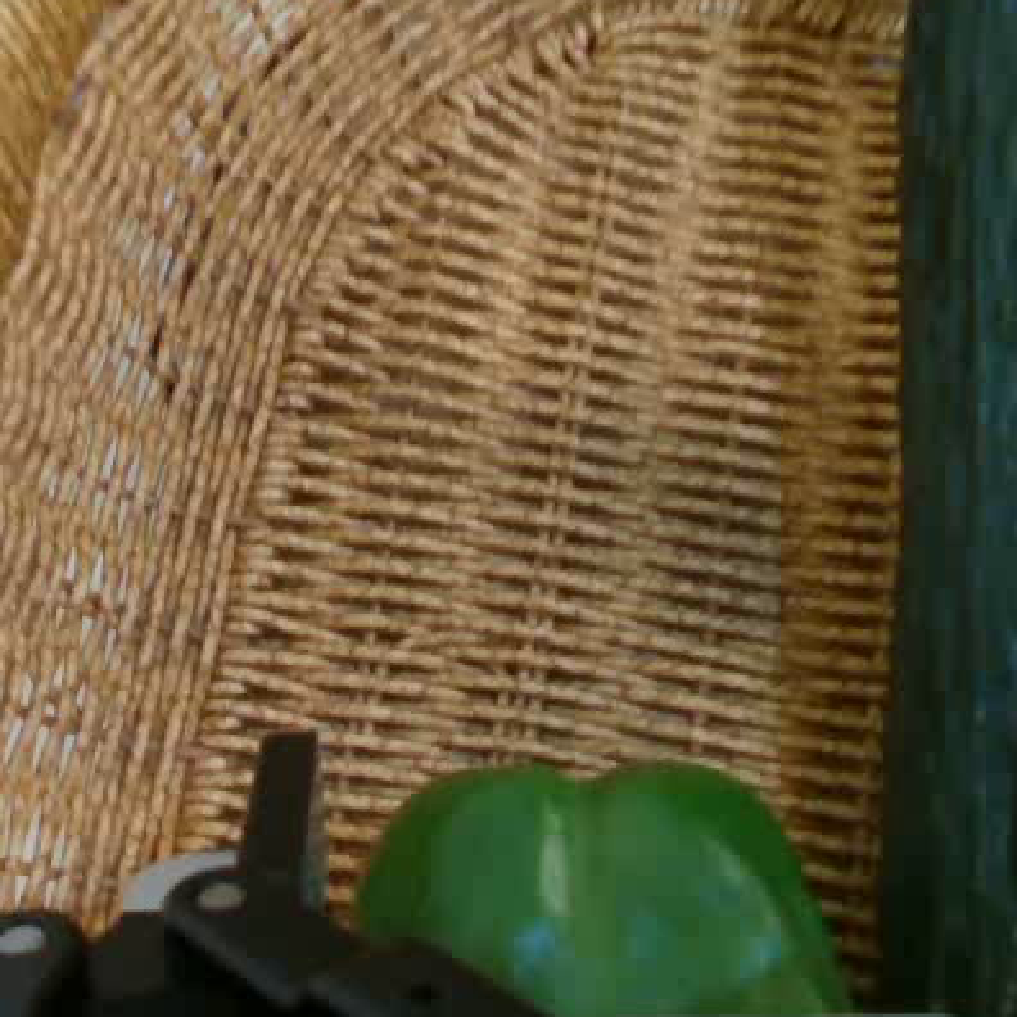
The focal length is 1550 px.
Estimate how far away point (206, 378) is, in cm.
26.8
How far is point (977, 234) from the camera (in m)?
0.223
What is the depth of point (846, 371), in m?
0.275
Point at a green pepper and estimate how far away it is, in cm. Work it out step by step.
Position in the image: (615, 895)
Endpoints: (355, 901), (809, 892)
Size in pixels = √((809 - 355)² + (901 - 892)²) = 454 px
Physical size ≈ 5.8 cm
Distance = focal length · physical size / size in pixels = 1550 · 5.8 / 454 = 19.8 cm
